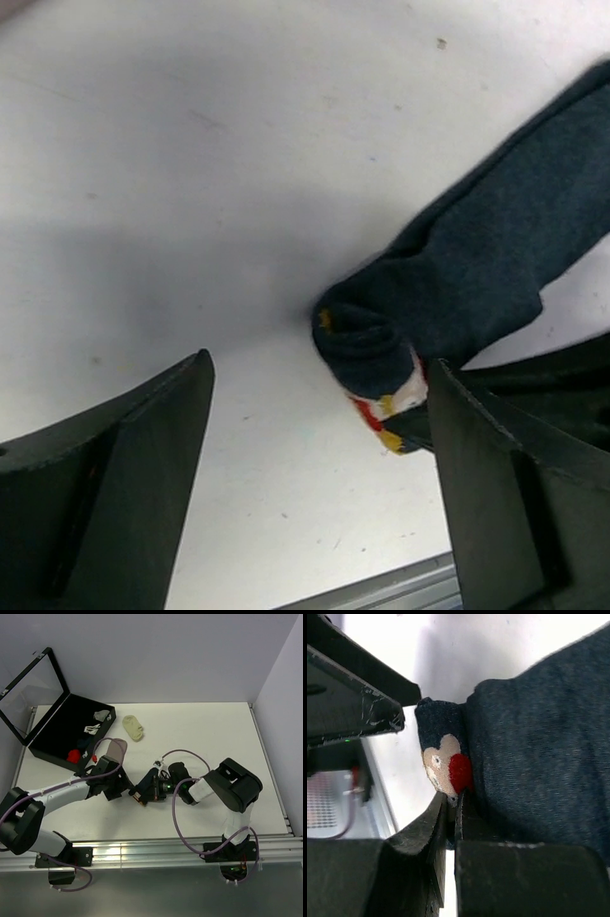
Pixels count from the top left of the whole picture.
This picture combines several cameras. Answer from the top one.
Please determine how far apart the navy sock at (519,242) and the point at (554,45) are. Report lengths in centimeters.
7.3 centimeters
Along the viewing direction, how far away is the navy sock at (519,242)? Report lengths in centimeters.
20.0 centimeters
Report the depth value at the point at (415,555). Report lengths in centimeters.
32.1 centimeters
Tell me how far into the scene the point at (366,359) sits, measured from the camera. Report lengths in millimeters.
167 millimeters
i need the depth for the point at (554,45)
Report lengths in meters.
0.169 meters
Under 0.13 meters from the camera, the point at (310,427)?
no
